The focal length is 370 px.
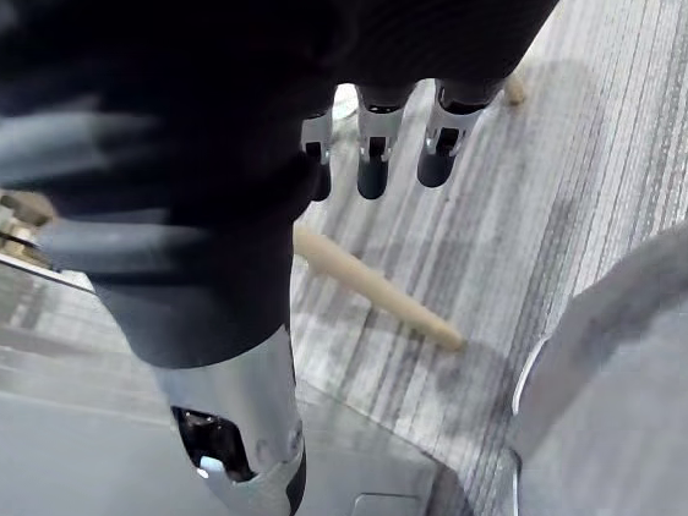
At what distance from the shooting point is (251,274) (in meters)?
0.056

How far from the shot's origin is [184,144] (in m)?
0.045

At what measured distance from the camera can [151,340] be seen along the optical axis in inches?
2.32

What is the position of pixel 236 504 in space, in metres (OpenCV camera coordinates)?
(-0.025, 0.057, 0.082)

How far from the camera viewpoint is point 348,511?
269 millimetres

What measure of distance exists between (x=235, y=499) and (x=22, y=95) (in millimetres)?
86

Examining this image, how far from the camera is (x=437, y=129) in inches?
5.66

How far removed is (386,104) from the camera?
4.84 inches

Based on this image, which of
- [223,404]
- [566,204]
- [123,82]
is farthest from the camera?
[566,204]

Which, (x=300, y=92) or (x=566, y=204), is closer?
(x=300, y=92)

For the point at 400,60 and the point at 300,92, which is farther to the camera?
the point at 400,60

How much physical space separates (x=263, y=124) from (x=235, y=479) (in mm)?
71

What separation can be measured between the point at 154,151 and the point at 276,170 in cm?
1.7

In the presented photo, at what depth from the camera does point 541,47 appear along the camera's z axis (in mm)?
484

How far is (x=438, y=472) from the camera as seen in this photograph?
14.14 inches

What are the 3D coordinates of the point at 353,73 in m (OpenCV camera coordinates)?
(0.002, -0.036, 0.074)

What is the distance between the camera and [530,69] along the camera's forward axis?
1.580 feet

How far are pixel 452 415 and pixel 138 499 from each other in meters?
0.293

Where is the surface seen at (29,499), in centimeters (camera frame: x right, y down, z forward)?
(-13.6, 10.5, 14.5)

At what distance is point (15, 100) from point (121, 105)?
0.015 meters

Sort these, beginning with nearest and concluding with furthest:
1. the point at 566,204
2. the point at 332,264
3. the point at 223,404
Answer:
the point at 223,404, the point at 332,264, the point at 566,204

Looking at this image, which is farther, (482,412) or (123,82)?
(482,412)
